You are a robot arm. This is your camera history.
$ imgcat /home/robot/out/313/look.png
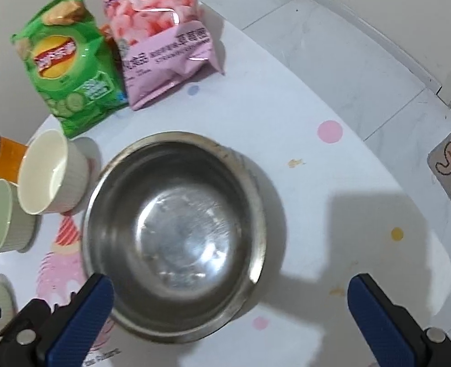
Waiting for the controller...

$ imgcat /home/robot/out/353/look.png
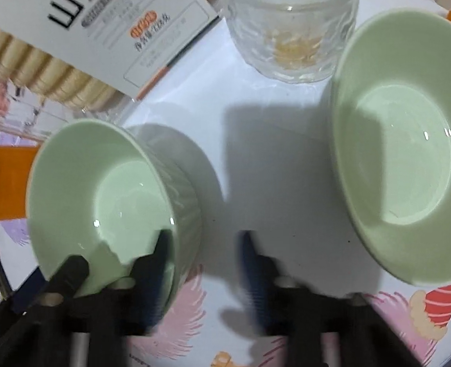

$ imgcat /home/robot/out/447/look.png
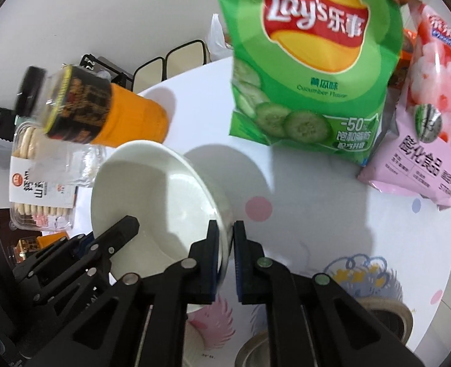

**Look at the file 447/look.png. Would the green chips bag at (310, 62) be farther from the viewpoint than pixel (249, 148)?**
Nope

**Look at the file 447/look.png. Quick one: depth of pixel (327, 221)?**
0.148 m

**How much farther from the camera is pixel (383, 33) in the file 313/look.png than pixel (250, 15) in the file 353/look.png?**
0.829 m

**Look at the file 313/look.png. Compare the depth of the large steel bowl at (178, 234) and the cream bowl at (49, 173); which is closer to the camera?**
The large steel bowl

